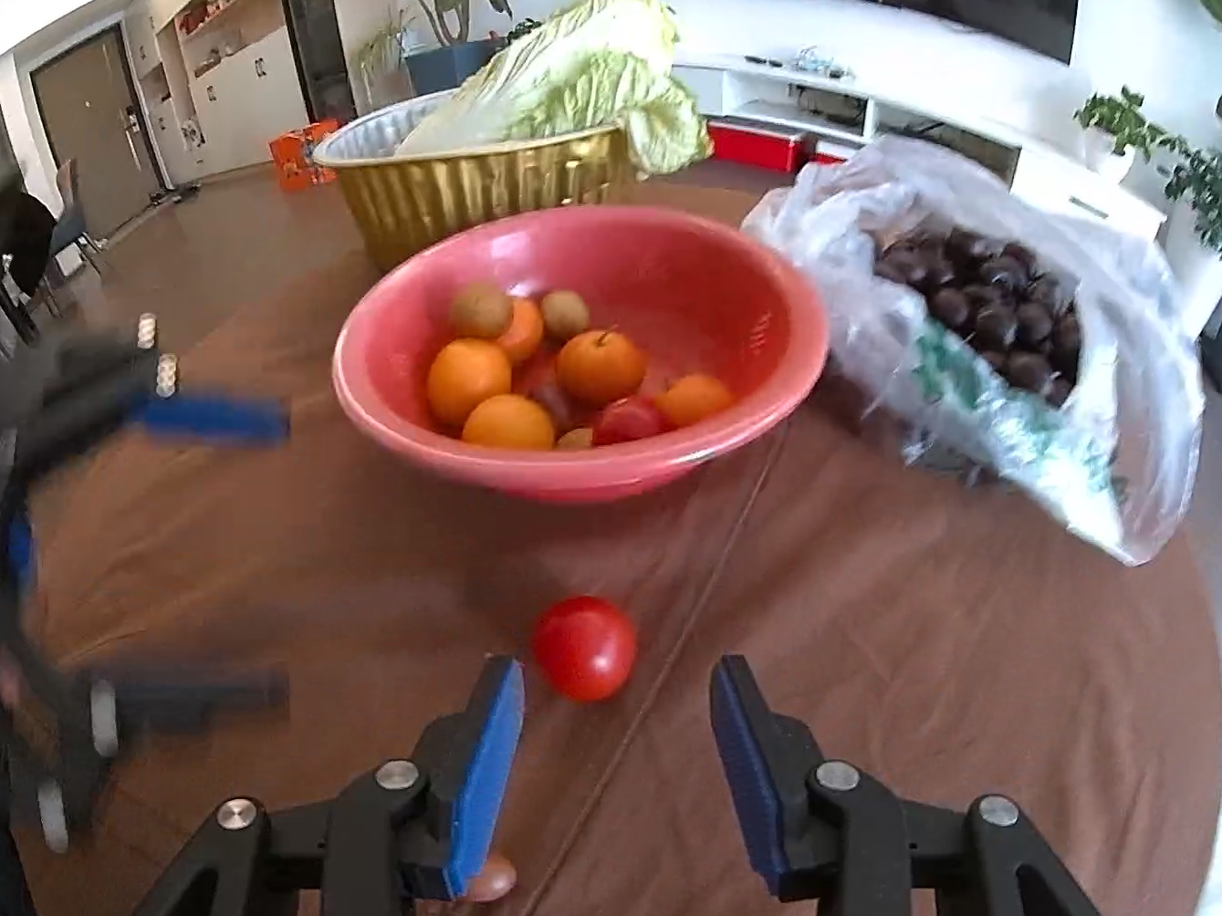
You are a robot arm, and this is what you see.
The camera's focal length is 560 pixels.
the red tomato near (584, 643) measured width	29 mm
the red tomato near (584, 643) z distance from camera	153 mm
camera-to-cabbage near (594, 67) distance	226 mm
